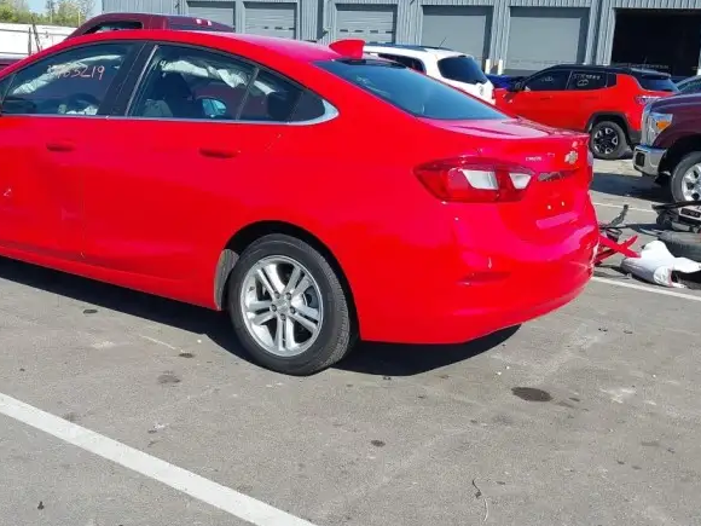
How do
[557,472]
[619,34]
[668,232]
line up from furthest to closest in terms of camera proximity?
[619,34] → [668,232] → [557,472]

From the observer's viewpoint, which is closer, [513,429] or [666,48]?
[513,429]

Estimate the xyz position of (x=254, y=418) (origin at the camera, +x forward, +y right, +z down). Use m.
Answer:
(4.09, -0.43, 0.69)

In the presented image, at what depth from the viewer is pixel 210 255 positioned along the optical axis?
15.6ft

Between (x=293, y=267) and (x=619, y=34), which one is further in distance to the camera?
(x=619, y=34)

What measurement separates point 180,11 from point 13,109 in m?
41.1

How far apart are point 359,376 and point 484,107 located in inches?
65.8

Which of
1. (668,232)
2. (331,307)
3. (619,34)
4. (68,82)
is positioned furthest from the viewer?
(619,34)

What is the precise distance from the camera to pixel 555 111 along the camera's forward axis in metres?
17.1

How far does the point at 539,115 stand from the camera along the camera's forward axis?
17402mm

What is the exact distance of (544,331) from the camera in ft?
18.3

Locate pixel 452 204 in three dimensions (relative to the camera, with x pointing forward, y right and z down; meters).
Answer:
(4.11, 0.46, -0.26)

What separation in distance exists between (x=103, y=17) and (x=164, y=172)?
28.7 feet

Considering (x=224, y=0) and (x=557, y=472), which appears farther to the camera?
(x=224, y=0)

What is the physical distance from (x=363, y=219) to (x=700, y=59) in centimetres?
3307

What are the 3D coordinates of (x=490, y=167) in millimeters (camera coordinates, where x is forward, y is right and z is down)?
(4150, 628, -430)

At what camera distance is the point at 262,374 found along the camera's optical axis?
4.65m

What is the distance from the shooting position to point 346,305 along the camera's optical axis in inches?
174

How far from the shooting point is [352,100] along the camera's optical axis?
443 cm

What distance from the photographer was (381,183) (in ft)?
13.8

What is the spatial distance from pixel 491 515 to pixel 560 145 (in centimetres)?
201

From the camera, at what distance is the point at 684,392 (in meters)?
4.73

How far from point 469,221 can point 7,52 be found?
61431mm
